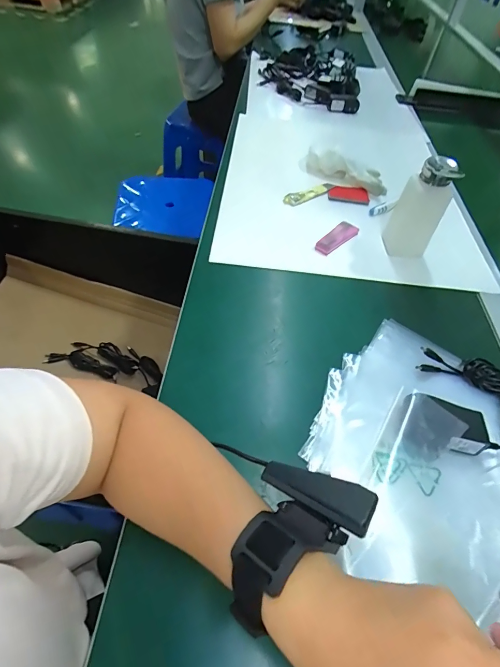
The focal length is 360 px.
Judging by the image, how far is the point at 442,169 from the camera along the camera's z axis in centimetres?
45.3

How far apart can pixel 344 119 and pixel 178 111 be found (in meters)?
0.789

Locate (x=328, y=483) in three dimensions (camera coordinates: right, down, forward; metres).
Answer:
(0.050, 0.097, 0.232)

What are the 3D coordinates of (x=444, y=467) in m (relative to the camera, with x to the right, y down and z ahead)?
(0.184, 0.127, 0.340)

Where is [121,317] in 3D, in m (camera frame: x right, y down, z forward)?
(-0.290, -0.036, 0.812)

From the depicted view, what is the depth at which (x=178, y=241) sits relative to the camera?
675 mm

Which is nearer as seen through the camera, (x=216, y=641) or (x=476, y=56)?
(x=216, y=641)

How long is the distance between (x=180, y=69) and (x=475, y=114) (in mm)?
952

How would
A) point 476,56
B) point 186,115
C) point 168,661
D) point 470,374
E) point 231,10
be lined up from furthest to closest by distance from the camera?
point 476,56 → point 186,115 → point 231,10 → point 470,374 → point 168,661

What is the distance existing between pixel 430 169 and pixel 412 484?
1.243 feet

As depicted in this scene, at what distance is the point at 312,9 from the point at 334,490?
1918 millimetres

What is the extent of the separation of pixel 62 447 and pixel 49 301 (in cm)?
69.9

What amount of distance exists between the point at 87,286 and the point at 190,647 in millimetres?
684

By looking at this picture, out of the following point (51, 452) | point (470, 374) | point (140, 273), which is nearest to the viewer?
point (51, 452)

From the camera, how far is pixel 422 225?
0.516m

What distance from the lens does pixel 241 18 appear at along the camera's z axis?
3.700ft

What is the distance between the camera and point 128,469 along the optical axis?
0.844ft

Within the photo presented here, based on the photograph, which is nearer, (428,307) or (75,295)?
(428,307)

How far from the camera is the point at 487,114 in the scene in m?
0.998

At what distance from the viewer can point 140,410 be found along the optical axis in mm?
276

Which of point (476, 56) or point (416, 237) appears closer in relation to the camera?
point (416, 237)

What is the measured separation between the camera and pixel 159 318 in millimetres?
802

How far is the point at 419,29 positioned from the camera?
1.612 metres
